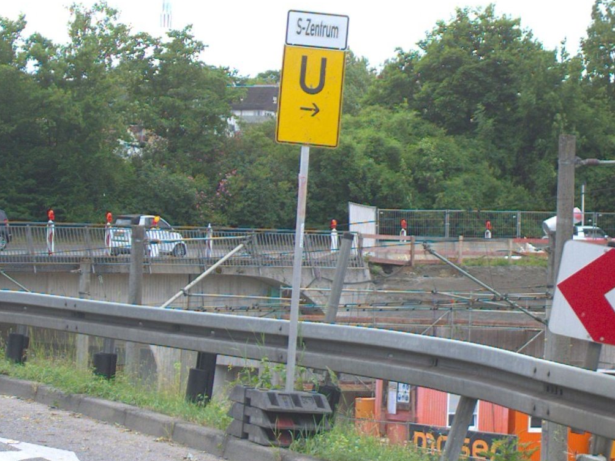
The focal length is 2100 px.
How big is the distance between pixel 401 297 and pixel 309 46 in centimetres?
5771

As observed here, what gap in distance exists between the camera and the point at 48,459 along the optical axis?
1323cm

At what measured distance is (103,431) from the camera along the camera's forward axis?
592 inches

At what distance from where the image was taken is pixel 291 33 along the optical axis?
42.9 feet

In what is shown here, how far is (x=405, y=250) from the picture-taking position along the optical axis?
2852 inches

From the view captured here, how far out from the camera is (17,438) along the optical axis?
47.5 feet

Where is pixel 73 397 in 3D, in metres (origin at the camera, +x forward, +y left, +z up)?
(16.43, 1.84, -1.30)

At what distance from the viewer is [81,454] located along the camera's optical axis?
1359 centimetres

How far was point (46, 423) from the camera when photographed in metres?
15.4

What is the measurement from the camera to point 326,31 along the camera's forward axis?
13.1 metres

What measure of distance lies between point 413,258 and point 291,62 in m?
62.5

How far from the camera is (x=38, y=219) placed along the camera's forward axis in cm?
7619

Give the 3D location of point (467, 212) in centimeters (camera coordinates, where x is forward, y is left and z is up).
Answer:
(7675, -582, 66)

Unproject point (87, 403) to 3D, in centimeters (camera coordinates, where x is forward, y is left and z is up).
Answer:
(1622, 171, -133)

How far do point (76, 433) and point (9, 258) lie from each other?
47.8 m
